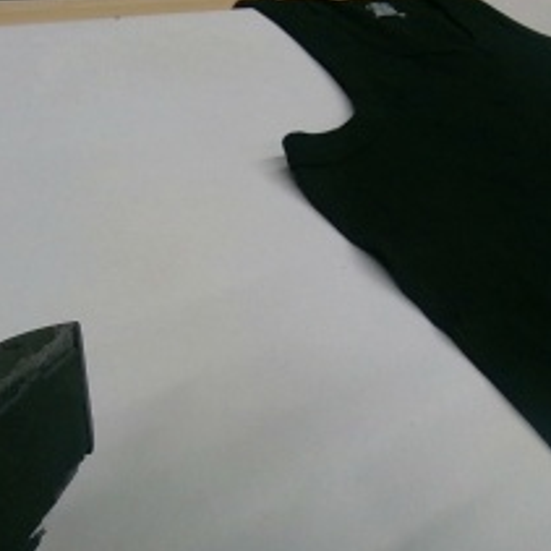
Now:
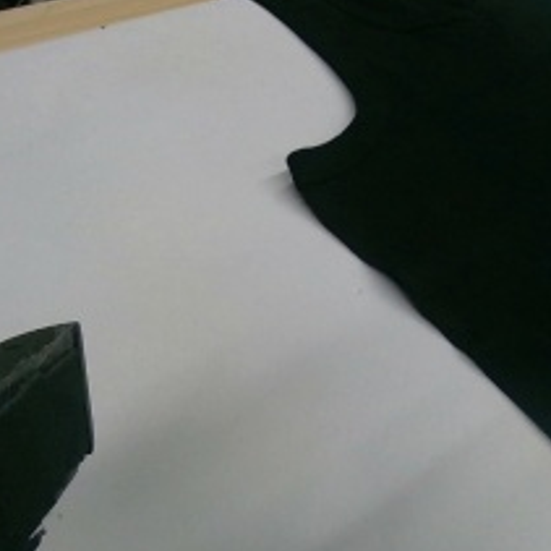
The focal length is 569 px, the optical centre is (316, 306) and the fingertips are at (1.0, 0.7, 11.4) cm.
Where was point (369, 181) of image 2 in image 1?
[362, 171]
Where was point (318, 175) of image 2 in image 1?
[312, 160]
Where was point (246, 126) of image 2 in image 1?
[245, 113]
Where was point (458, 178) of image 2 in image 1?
[449, 179]
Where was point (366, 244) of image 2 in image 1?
[354, 225]
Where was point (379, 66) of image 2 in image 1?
[379, 78]
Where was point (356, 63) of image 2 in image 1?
[358, 75]
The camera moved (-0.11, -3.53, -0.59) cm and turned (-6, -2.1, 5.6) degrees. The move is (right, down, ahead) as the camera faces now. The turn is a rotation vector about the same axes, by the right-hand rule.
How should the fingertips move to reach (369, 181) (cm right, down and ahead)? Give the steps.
Match in image 1: (362, 171)
Lens distortion: small
Corrected for the turn = (362, 171) rotated by (6, 2.1, -5.6) degrees = (368, 101)
Disparity in y = 101 − 181 = -80 px
Pixels from centre = 101 − 306 = -205 px
Depth = (focal length × move down − pixels from centre × move ahead) / disparity = (569 × (-3.53) − (-205) × (-0.59)) / (-80) = (-2008.57 − 120.95) / (-80) = -2129.52 / (-80) = 26.6 cm
Right of the camera = (x − centre x) × depth / focal length = (369 − 316) × 26.6 / 569 = 2.5 cm
Down from the camera = (y − centre y) × depth / focal length = (181 − 306) × 26.6 / 569 = -5.8 cm
From the fingertips = (right, down, depth) − fingertips = (2.5, -5.8, 26.6) − (1.0, 0.7, 11.4) = (1.5, -6.5, 15.2) cm
Between the fingers? no
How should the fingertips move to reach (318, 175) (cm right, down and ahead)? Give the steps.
Match in image 1: (312, 160)
Lens distortion: small
Corrected for the turn = (312, 160) rotated by (6, 2.1, -5.6) degrees = (315, 95)
Disparity in y = 95 − 175 = -80 px
Pixels from centre = 95 − 306 = -211 px
Depth = (focal length × move down − pixels from centre × move ahead) / disparity = (569 × (-3.53) − (-211) × (-0.59)) / (-80) = (-2008.57 − 124.49) / (-80) = -2133.06 / (-80) = 26.7 cm
Right of the camera = (x − centre x) × depth / focal length = (318 − 316) × 26.7 / 569 = 0.1 cm
Down from the camera = (y − centre y) × depth / focal length = (175 − 306) × 26.7 / 569 = -6.1 cm
From the fingertips = (right, down, depth) − fingertips = (0.1, -6.1, 26.7) − (1.0, 0.7, 11.4) = (-0.9, -6.8, 15.3) cm
Between the fingers? no
